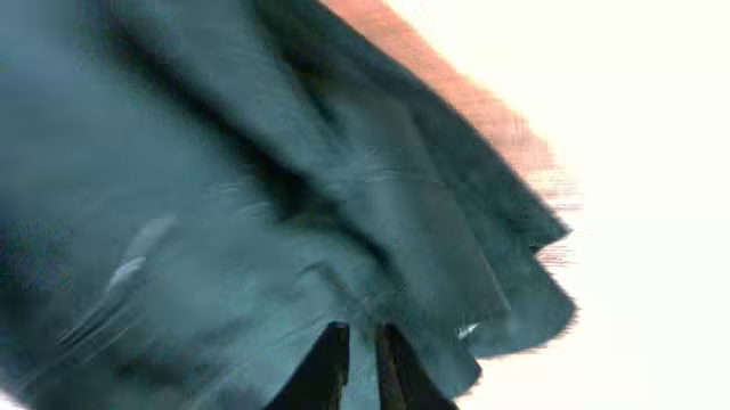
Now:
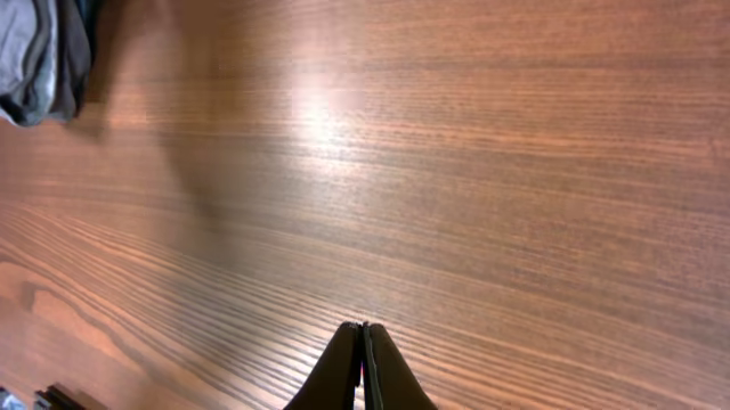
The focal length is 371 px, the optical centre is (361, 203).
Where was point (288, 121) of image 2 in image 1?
out of view
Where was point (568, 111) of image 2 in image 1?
out of view
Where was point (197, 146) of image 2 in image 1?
out of view
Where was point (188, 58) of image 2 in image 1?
out of view
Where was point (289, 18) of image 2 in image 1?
out of view
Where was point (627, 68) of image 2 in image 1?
out of view
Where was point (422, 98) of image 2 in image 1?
out of view
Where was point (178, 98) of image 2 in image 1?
out of view
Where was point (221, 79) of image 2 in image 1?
out of view
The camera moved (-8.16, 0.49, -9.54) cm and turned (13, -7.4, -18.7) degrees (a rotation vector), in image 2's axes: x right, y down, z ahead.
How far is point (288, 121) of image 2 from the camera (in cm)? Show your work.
In image 1: out of view, so can't triangulate
Estimated depth ~ 30.7 cm
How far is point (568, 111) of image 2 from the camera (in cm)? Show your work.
In image 1: out of view, so can't triangulate
Estimated depth ~ 21.5 cm
